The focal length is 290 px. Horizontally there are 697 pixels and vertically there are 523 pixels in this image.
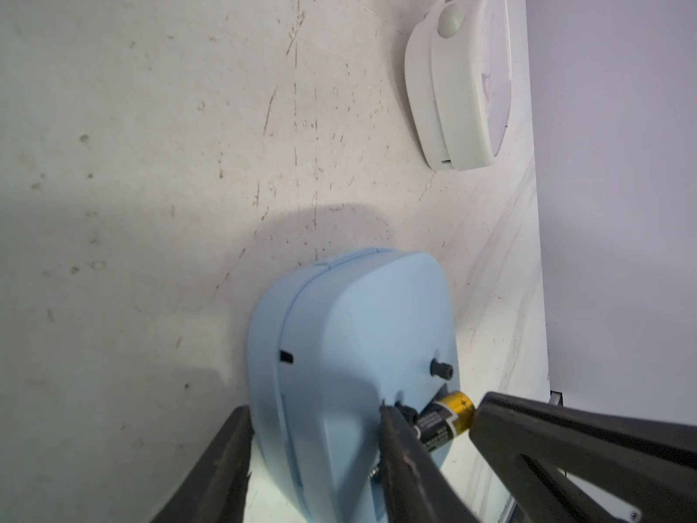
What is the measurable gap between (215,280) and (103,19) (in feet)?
0.247

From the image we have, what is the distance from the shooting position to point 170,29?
0.085 meters

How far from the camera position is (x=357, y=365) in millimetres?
94

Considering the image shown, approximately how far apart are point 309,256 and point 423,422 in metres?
0.077

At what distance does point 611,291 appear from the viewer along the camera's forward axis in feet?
1.672

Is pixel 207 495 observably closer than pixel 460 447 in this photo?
Yes

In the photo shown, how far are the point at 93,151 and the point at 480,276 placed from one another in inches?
11.44

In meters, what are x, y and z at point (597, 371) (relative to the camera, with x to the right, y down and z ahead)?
(0.407, 0.169, 0.535)

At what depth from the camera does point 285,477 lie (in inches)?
3.75

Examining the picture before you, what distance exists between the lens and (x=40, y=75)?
0.063 m

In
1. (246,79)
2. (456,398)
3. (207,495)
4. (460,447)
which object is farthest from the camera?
(460,447)

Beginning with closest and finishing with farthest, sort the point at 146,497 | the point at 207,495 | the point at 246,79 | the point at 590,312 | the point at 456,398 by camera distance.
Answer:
the point at 207,495 → the point at 146,497 → the point at 246,79 → the point at 456,398 → the point at 590,312

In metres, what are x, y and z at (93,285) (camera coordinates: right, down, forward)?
(-0.068, 0.006, 0.071)

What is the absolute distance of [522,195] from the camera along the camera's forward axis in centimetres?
41.7

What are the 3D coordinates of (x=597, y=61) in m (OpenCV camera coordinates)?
(0.371, -0.282, 0.482)

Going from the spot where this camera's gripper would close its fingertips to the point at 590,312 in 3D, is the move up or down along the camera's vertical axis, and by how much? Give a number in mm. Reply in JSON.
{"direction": "down", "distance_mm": 29}

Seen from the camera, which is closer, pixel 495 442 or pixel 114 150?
pixel 114 150

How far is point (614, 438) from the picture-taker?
0.109 meters

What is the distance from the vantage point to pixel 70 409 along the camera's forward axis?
0.222 ft

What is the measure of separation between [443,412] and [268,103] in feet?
0.442

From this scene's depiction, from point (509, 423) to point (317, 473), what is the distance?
0.071 m

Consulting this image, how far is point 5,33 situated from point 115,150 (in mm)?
30

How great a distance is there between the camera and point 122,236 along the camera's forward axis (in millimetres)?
76

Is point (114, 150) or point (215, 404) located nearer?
point (114, 150)

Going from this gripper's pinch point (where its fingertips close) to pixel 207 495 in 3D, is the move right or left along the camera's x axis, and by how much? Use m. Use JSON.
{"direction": "left", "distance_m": 0.019}

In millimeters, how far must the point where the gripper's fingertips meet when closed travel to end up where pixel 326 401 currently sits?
16

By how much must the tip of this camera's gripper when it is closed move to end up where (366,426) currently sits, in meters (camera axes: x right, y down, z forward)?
(0.016, 0.000, 0.001)
